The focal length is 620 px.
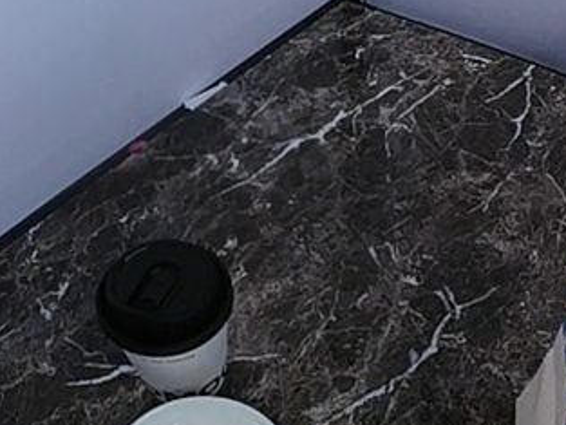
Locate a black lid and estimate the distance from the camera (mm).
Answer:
(165, 317), 365 mm

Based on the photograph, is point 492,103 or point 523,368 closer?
point 523,368

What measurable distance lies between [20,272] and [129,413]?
0.187m

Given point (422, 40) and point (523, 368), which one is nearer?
point (523, 368)

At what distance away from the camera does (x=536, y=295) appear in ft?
1.673

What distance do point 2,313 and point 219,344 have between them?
0.763 ft

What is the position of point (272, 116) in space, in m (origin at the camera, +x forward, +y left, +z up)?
(0.691, 0.012, 0.107)

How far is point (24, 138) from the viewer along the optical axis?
56.4 centimetres

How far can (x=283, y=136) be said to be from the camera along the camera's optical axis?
66.5cm

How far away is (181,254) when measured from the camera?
0.401m

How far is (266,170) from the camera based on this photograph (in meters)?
0.629

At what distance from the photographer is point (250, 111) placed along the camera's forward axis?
0.699m

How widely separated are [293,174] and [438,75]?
248 millimetres

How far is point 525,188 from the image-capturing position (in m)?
0.598

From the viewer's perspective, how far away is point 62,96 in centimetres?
57.9

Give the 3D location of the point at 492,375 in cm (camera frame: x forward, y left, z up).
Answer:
(46.1, -16.6, -12.9)

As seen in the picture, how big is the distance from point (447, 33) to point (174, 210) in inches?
18.02

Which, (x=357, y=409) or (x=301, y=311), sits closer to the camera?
(x=357, y=409)
